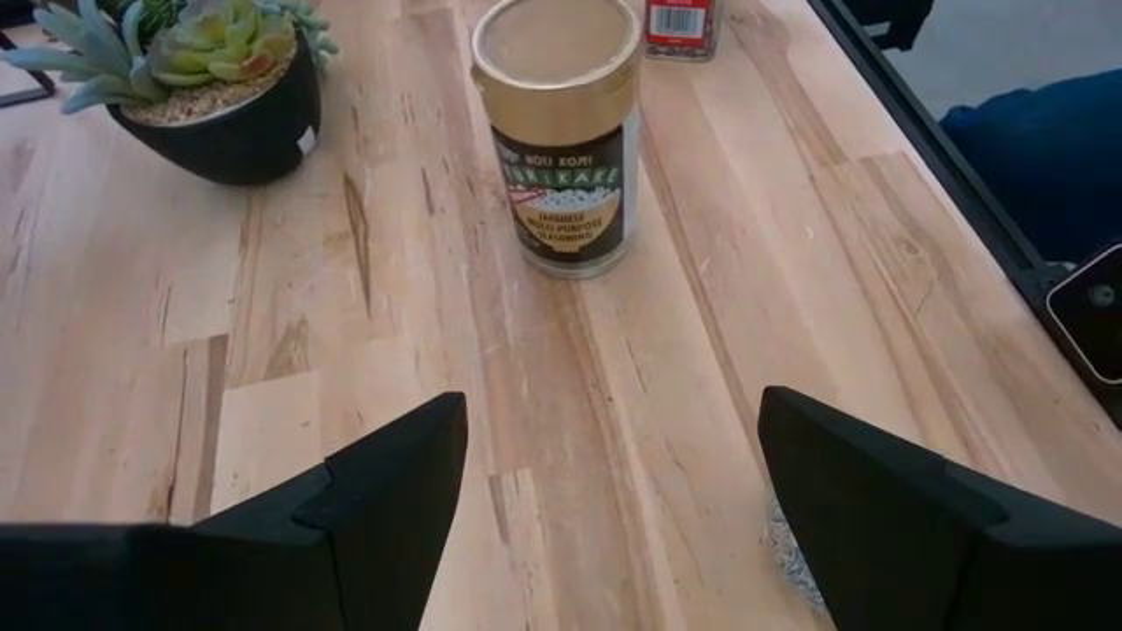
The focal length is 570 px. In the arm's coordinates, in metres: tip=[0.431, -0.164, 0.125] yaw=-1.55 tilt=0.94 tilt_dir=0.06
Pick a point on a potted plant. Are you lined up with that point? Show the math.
Potted plant: at (197, 67)
Where the gripper would land if it went straight down: (614, 555)
Gap right in the image ≈ -0.184 m
Gap up in the image ≈ 0.199 m
Image right, in the arm's axes = (cos(yaw), sin(yaw)) = (cos(-1.55), sin(-1.55)) = (0.021, -1.000)
Image up, in the arm's axes = (-sin(yaw), cos(yaw)) = (1.000, 0.021)
Move = gap right · image right + gap up · image up = -0.184 · (0.021, -1.000) + 0.199 · (1.000, 0.021) = (0.195, 0.188) m
Goal = tip + move = (0.431, -0.164) + (0.195, 0.188) = (0.626, 0.024) m
Length of the move = √(0.195² + 0.188²) = 0.271 m
Lined up (within 0.02 m)? 0.271 ≥ 0.02, so no
